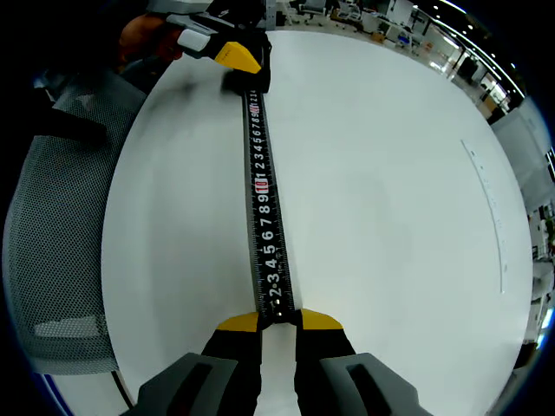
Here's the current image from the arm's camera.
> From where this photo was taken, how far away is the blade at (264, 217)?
Roughly 12.6 centimetres from the viewpoint.
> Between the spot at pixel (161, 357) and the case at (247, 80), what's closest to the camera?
The spot at pixel (161, 357) sits closer.
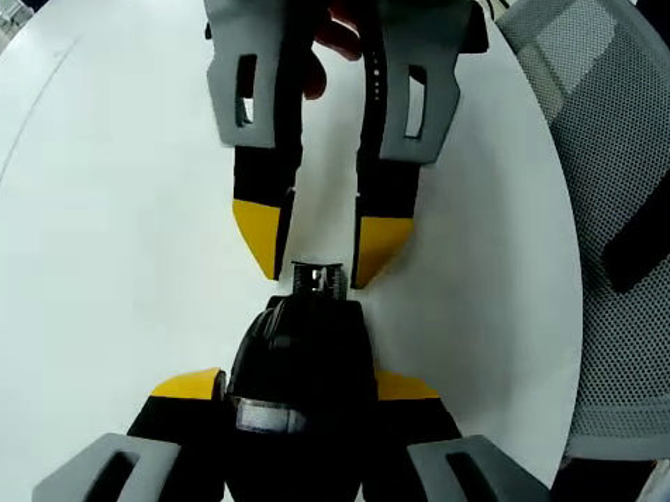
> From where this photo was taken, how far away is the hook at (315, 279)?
Roughly 15.5 centimetres from the viewpoint.
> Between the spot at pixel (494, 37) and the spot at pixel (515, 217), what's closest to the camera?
The spot at pixel (515, 217) sits closer.
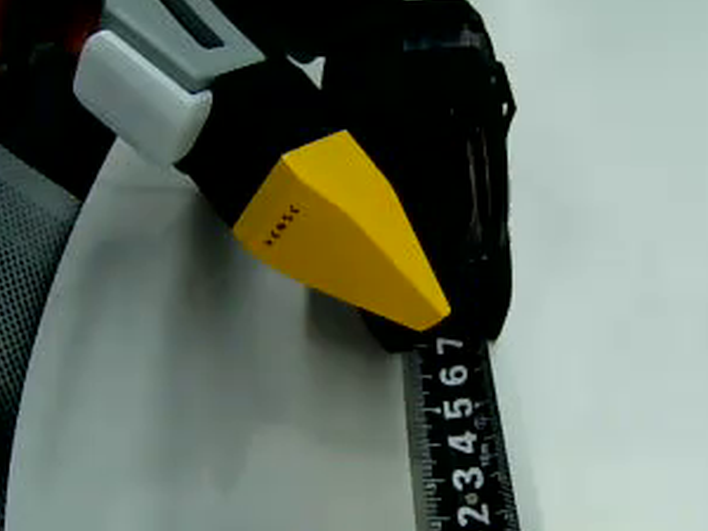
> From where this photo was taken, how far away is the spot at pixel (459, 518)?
Roughly 10.7 centimetres from the viewpoint.
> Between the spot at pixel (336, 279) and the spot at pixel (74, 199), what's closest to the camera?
The spot at pixel (336, 279) sits closer.
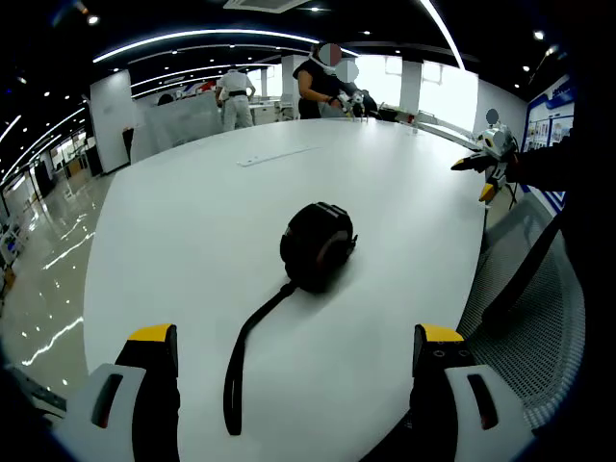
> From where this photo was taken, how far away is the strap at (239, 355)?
Roughly 16.5 centimetres from the viewpoint.
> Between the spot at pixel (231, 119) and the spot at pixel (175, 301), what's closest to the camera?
The spot at pixel (175, 301) sits closer.
